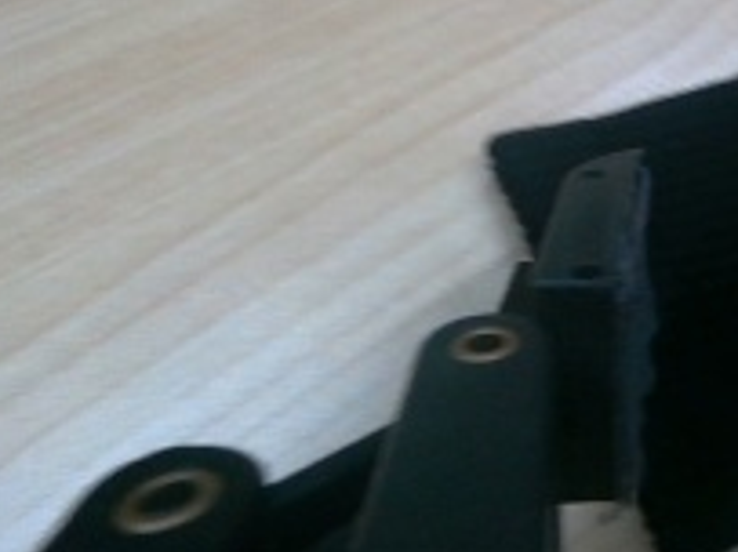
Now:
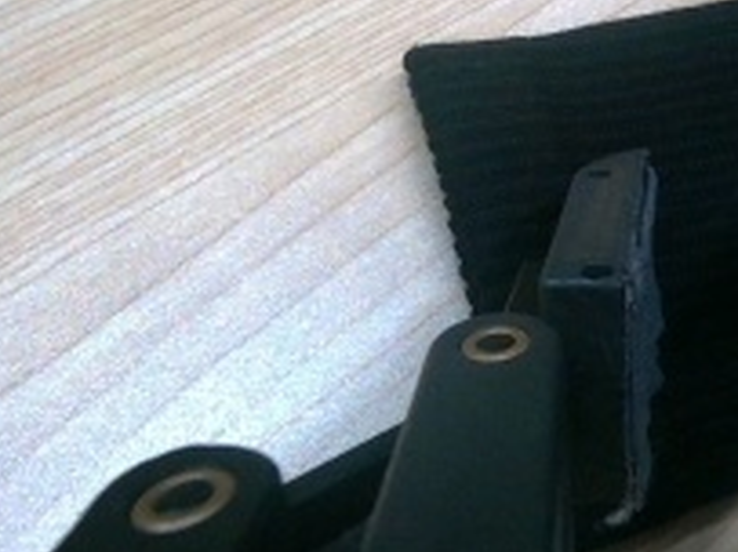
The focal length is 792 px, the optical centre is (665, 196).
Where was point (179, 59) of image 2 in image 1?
[59, 147]
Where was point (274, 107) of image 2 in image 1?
[141, 192]
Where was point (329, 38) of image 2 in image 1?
[201, 128]
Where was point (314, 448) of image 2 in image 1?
hidden
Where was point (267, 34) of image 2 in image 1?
[144, 124]
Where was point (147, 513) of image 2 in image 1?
on the gripper
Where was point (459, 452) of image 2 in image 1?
on the gripper
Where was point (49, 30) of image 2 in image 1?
out of view
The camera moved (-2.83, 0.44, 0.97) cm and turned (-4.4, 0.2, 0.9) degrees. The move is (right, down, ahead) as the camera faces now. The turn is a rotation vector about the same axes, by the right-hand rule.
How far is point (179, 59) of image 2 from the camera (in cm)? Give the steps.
In image 1: (59, 147)
Lens distortion: too large to triangulate
Estimated depth ≈ 12.4 cm
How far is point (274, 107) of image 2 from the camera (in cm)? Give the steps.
In image 1: (141, 192)
Lens distortion: small
Without the rotation = (141, 192) rotated by (4.4, -0.2, -0.9) degrees = (135, 139)
Disparity in x = 135 - 274 = -139 px
Pixels from centre = 135 - 665 = -530 px
Depth = (focal length · move right - pixels from centre · move ahead) / disparity = (792 · (-2.83) - (-530) · 0.97) / (-139) = (-2241.36 - (-514.1)) / (-139) = -1727.26 / (-139) = 12.4 cm
